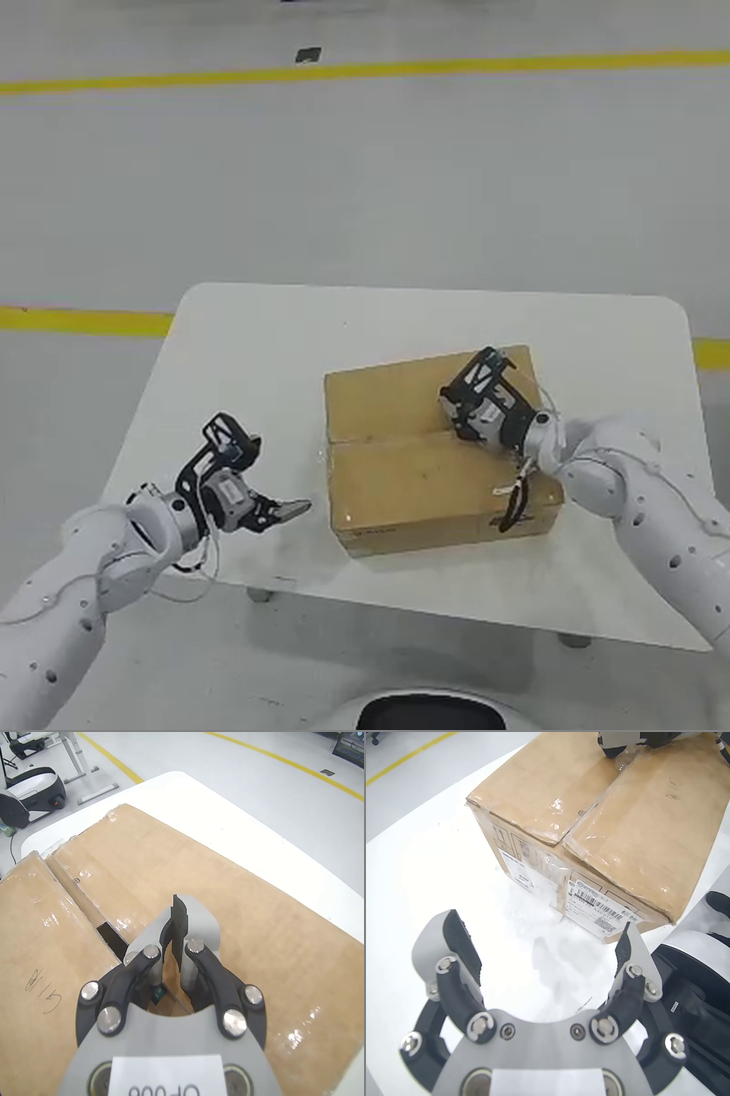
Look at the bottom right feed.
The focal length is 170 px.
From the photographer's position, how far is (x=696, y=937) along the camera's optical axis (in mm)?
582

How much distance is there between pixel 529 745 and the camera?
0.197 m

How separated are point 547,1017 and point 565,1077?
0.239 metres

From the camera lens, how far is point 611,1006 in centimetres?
7.0

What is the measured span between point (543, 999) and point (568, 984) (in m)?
0.047

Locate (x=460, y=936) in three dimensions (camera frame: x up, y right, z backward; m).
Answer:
(-0.014, -0.054, -0.100)

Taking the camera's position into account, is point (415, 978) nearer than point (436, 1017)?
No

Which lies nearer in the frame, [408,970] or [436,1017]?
[436,1017]

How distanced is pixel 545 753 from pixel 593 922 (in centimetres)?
22.4

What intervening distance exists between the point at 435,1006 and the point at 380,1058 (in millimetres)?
346

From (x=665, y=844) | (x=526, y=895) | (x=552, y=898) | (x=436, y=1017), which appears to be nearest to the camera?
(x=436, y=1017)

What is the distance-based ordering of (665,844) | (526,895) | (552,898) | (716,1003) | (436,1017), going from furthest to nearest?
(716,1003)
(526,895)
(552,898)
(665,844)
(436,1017)

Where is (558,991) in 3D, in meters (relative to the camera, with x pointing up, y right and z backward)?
(-0.128, 0.017, -0.267)

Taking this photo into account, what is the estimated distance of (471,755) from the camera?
4.416ft

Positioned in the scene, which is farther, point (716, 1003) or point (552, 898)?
point (716, 1003)

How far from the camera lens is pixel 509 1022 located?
61mm

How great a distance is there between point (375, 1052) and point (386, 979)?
0.124 m

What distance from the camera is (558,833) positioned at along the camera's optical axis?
16.1 centimetres

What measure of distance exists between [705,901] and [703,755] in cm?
109.1

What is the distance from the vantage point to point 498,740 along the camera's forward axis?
1403mm

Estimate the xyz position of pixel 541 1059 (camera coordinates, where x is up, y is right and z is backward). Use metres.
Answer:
(-0.048, -0.002, -0.051)

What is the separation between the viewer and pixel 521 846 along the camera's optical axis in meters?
0.184

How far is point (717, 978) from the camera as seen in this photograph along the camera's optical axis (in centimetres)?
52.1
